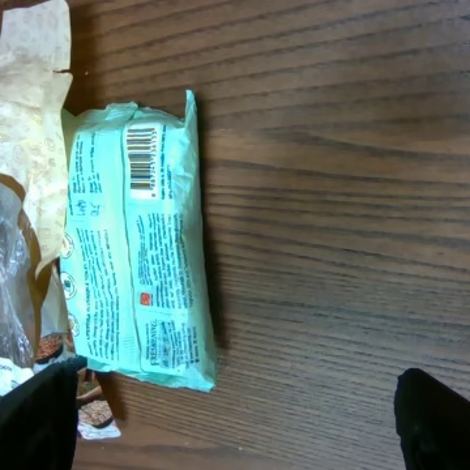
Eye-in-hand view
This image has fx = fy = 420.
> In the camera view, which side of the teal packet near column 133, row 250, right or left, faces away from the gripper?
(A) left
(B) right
(A)
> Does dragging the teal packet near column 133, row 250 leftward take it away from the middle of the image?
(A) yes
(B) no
(A)
